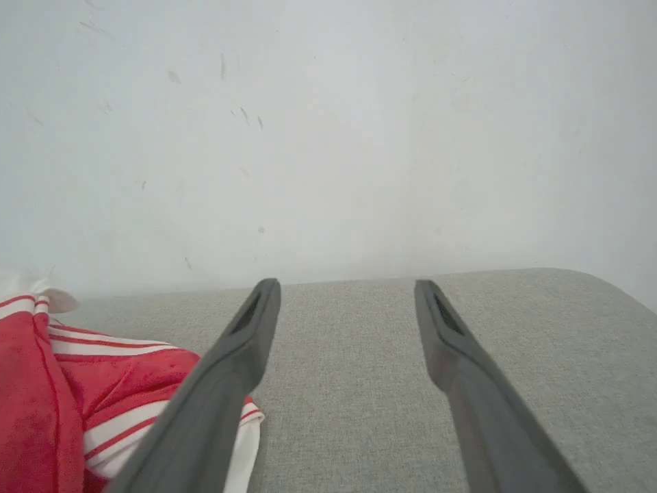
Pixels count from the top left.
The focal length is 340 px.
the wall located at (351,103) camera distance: 0.434 m
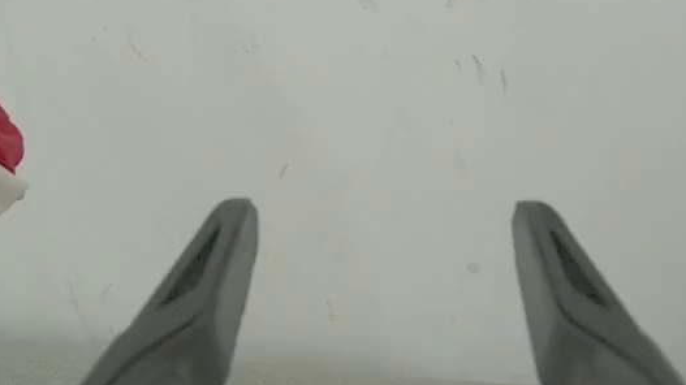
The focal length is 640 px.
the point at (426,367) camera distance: 0.555 m
